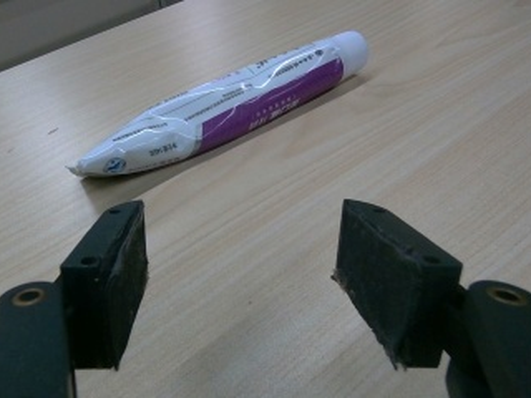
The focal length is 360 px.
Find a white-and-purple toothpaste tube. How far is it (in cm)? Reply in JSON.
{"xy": [228, 100], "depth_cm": 20.5}
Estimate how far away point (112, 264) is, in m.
0.076
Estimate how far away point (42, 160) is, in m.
0.240
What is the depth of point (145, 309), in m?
0.142
